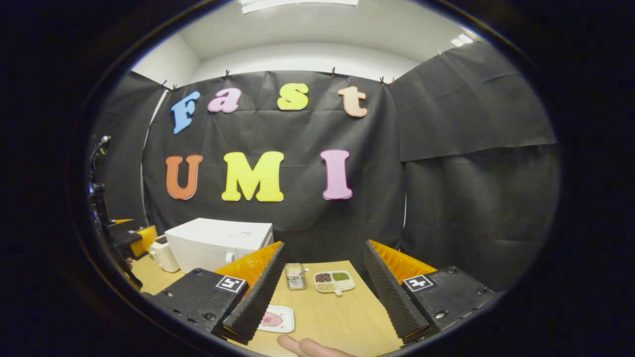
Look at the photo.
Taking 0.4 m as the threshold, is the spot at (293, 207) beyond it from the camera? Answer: Yep
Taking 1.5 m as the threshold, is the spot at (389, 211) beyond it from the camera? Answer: Nope
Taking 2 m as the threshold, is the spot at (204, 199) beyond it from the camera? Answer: Nope
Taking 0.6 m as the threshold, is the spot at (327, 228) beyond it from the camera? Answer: Yep
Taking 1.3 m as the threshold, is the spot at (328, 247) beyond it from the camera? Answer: Nope
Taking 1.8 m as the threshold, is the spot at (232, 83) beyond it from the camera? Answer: Nope
